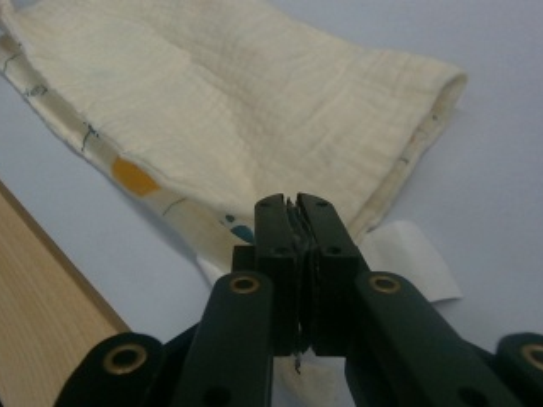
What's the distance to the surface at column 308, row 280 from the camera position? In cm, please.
From the viewpoint of this photo, the surface at column 308, row 280 is 8.5 cm away.
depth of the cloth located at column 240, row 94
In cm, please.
The cloth located at column 240, row 94 sits 20.6 cm from the camera.
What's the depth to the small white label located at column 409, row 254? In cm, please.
The camera depth at the small white label located at column 409, row 254 is 15.0 cm.
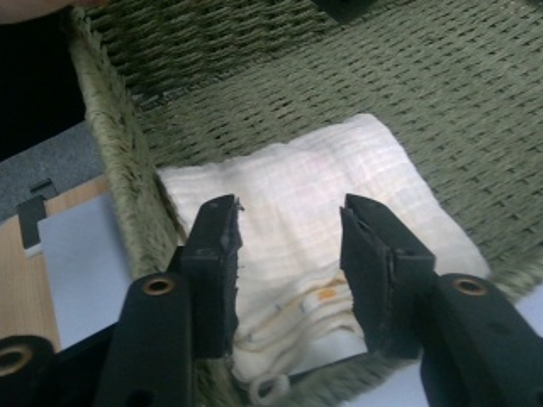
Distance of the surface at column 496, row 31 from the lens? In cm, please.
The estimated depth of the surface at column 496, row 31 from the camera is 31.7 cm.
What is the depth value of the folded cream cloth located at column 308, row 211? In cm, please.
Seen from the camera, the folded cream cloth located at column 308, row 211 lies at a depth of 21.5 cm.
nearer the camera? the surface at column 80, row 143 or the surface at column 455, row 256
Of the surface at column 80, row 143 and the surface at column 455, row 256, the one in front from the camera's view is the surface at column 455, row 256.
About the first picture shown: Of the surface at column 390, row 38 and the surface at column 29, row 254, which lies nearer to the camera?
In the comparison between the surface at column 390, row 38 and the surface at column 29, row 254, the closer to the camera is the surface at column 29, row 254.
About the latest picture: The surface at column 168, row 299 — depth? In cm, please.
The distance from the camera to the surface at column 168, row 299 is 6.5 cm.
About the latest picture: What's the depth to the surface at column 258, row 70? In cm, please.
The surface at column 258, row 70 sits 32.0 cm from the camera.
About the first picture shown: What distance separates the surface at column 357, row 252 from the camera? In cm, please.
The surface at column 357, row 252 appears at a camera distance of 7.8 cm.
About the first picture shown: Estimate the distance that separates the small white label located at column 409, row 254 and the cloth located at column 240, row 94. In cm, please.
The straight-line distance between the small white label located at column 409, row 254 and the cloth located at column 240, row 94 is 12.3 cm.
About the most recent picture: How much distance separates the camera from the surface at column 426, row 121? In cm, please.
The camera is separated from the surface at column 426, row 121 by 27.1 cm.
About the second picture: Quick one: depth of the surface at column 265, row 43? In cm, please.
The camera's distance to the surface at column 265, row 43 comes out to 31.4 cm.
